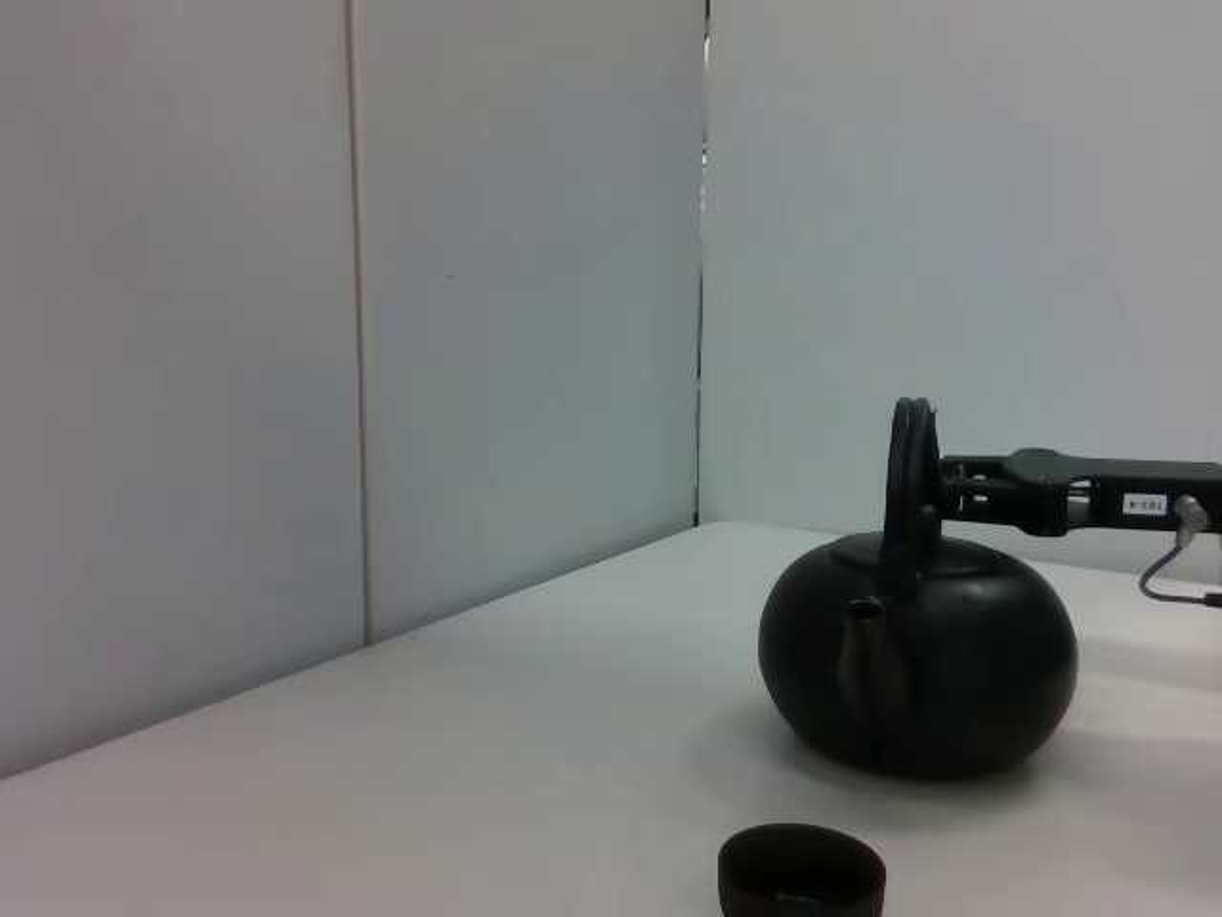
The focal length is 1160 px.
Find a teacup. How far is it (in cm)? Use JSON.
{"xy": [802, 881], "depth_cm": 37.9}
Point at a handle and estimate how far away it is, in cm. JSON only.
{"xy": [911, 469], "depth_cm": 47.7}
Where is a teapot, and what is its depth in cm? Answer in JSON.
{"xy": [917, 656], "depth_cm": 46.1}
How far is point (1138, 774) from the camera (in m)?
0.49
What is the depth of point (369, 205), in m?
0.64
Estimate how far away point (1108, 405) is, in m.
0.84
